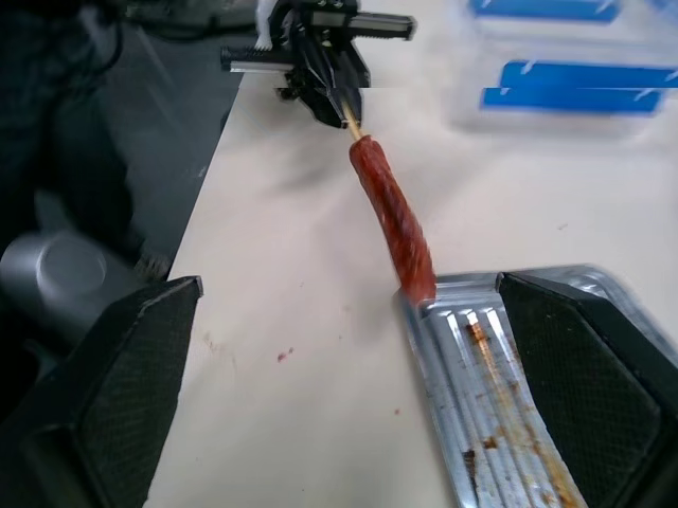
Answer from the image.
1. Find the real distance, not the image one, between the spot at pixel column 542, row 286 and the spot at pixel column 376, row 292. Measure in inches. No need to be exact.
approx. 6in
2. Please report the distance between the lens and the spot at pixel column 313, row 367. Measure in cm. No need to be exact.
approx. 22cm
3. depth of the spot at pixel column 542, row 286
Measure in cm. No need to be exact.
approx. 8cm
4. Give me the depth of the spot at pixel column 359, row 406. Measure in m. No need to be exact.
approx. 0.21m
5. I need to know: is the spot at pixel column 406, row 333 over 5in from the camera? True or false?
true
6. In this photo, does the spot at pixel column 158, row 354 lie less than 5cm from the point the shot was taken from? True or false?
false
